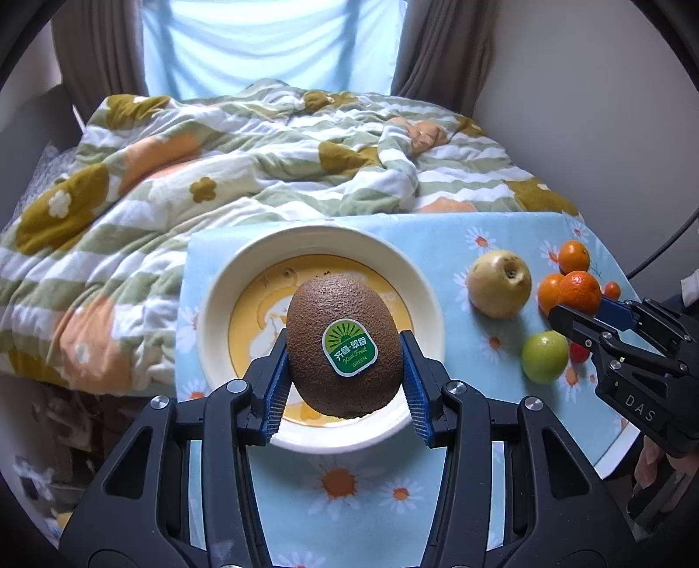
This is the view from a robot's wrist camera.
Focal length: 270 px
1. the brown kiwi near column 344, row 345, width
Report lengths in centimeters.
4.2 cm
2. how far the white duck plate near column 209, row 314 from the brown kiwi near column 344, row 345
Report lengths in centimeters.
15.0 cm
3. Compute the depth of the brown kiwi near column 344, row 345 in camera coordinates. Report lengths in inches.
3.6 in
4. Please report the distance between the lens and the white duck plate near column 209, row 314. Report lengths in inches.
7.6 in
